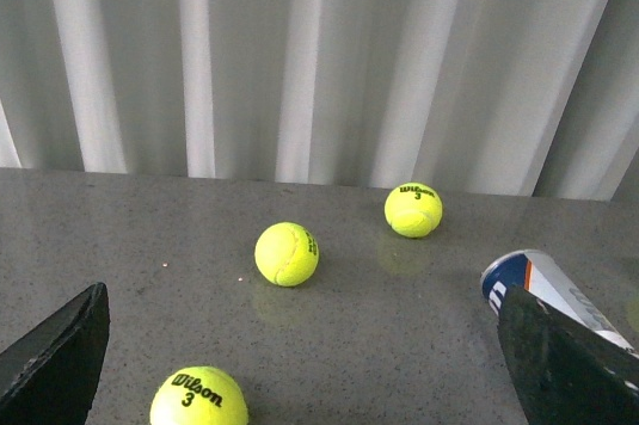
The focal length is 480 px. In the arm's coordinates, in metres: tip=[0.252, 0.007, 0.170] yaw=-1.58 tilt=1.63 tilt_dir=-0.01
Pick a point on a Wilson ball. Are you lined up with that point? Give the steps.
Wilson ball: pixel (198, 418)
Where the gripper would land if lowered straight down: below the image
Gap right in the image ≈ -0.040 m
Gap up in the image ≈ 0.135 m
Image right, in the arm's axes = (cos(yaw), sin(yaw)) = (cos(-1.58), sin(-1.58)) = (-0.009, -1.000)
Image up, in the arm's axes = (-sin(yaw), cos(yaw)) = (1.000, -0.009)
Move = gap right × image right + gap up × image up = -0.040 × (-0.009, -1.000) + 0.135 × (1.000, -0.009) = (0.135, 0.039) m
New position = tip + move = (0.252, 0.007) + (0.135, 0.039) = (0.387, 0.046) m
Length of the move = √(0.135² + 0.039²) = 0.141 m
Lined up (within 0.02 m)? 0.141 ≥ 0.02, so no
